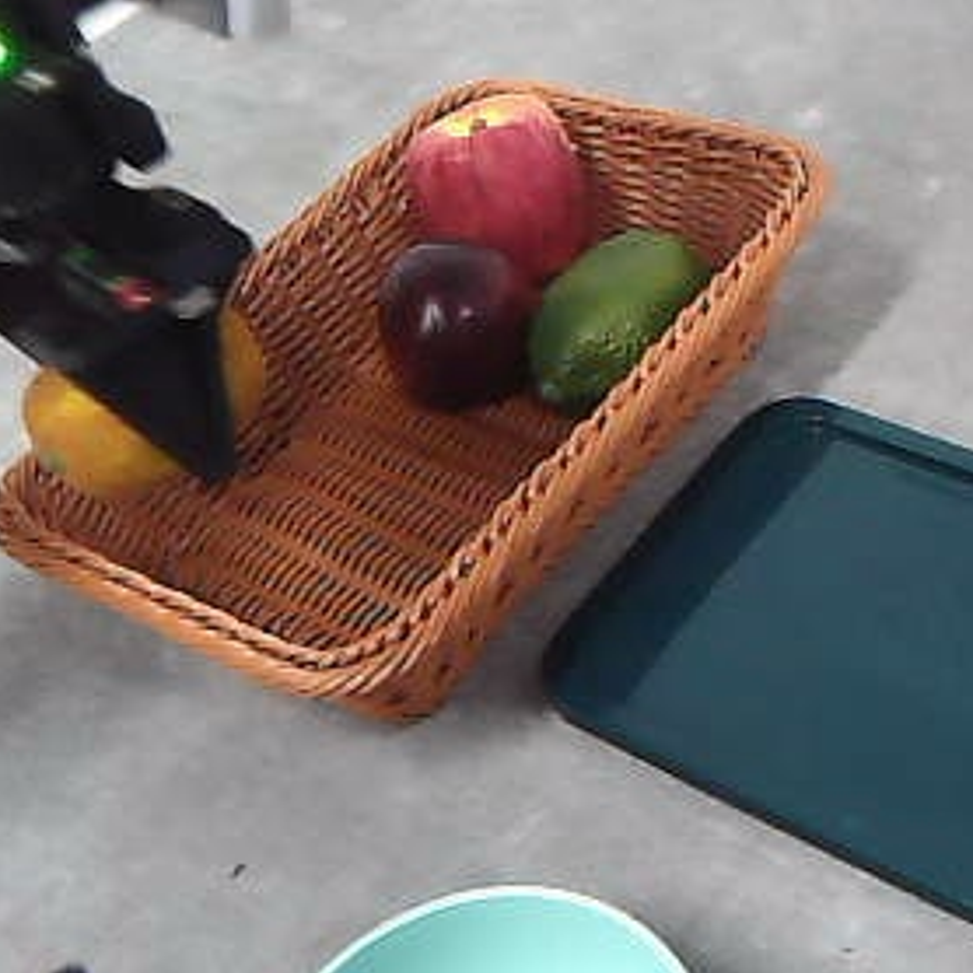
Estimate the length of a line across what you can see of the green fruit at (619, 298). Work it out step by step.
Actual size ≈ 7.6 cm
Endpoints: (533, 385), (679, 239)
Apparent size = √((679 − 533)² + (385 − 239)²) = 206 px
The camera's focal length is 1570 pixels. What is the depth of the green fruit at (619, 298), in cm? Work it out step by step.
Depth = focal length × actual size ÷ apparent size = 1570 × 7.6 ÷ 206 = 57.9 cm
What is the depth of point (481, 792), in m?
0.508
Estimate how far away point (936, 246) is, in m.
0.644
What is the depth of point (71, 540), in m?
0.564
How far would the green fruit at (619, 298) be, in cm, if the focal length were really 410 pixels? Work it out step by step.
Depth = focal length × actual size ÷ apparent size = 410 × 7.6 ÷ 206 = 15.1 cm
